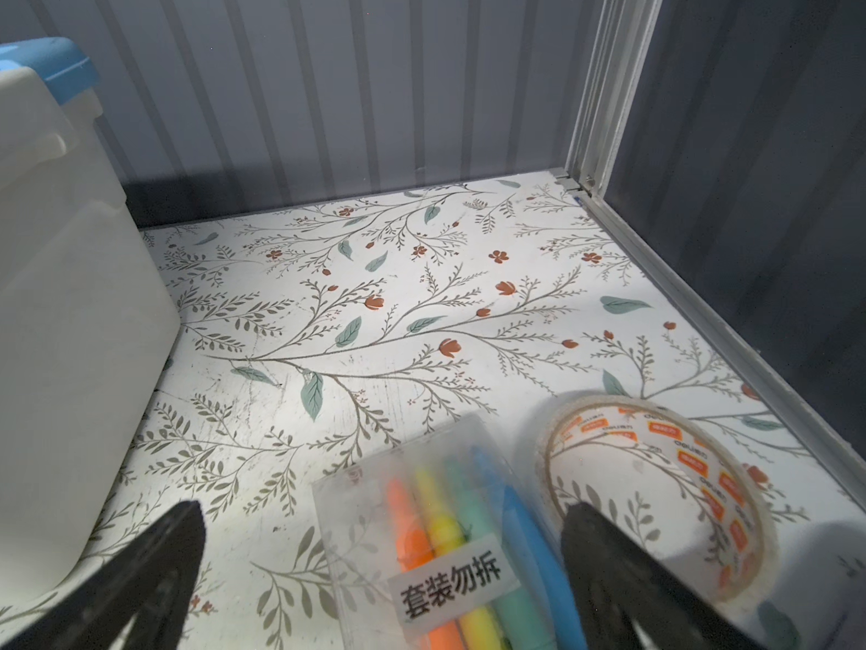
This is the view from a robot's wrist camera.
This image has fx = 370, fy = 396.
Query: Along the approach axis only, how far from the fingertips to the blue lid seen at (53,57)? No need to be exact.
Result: 15 centimetres ahead.
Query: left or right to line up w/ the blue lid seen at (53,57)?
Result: Confirmed: left.
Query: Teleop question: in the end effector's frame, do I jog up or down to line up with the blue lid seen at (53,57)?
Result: Move the gripper up.
